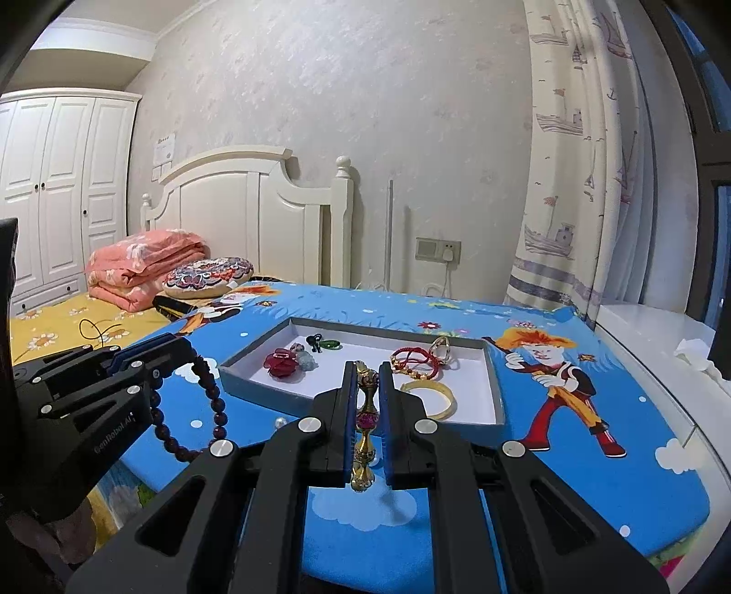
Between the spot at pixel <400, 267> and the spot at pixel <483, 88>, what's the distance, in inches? 32.9 in
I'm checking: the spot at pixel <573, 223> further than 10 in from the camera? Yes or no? yes
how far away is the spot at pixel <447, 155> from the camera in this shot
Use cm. 94.1 cm
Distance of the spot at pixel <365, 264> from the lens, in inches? 45.5 in
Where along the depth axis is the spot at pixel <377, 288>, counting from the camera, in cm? 116.1 cm
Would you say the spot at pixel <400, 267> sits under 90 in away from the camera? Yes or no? yes
